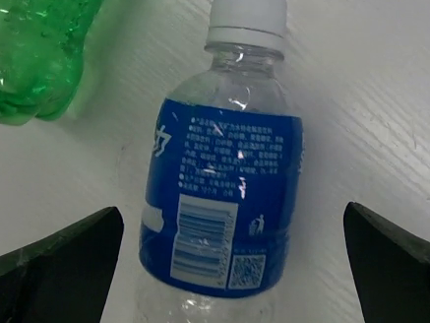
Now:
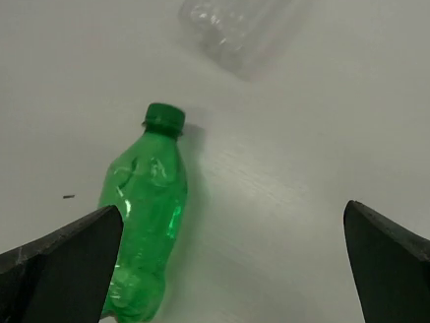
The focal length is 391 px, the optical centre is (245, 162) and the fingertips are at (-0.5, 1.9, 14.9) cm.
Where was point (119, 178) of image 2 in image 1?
out of view
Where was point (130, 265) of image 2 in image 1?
[25, 28]
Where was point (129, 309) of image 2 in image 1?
[19, 97]
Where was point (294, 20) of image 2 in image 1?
out of view
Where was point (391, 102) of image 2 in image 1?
out of view
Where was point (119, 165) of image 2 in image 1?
out of view
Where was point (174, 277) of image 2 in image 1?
[101, 62]
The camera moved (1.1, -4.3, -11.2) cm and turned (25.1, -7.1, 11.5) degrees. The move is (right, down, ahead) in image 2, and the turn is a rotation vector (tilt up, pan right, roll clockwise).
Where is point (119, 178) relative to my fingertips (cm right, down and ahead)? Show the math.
Same point in image 1: out of view, so can't triangulate
Estimated depth ~ 28.9 cm
Right of the camera = (x - centre x) * depth / focal length = (119 - 245) * 28.9 / 391 = -9.3 cm
Down from the camera = (y - centre y) * depth / focal length = (178 - 162) * 28.9 / 391 = 1.2 cm
Offset = (right, down, depth) - fingertips = (-9.3, 1.2, 28.9) - (-0.5, 1.9, 14.9) = (-8.8, -0.7, 14.0) cm
Between the fingers? no
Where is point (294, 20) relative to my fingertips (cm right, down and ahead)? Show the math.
Same point in image 1: out of view, so can't triangulate
Estimated depth ~ 34.4 cm
Right of the camera = (x - centre x) * depth / focal length = (294 - 245) * 34.4 / 391 = 4.3 cm
Down from the camera = (y - centre y) * depth / focal length = (20 - 162) * 34.4 / 391 = -12.5 cm
Offset = (right, down, depth) - fingertips = (4.3, -12.5, 34.4) - (-0.5, 1.9, 14.9) = (4.8, -14.4, 19.5) cm
Between the fingers? no
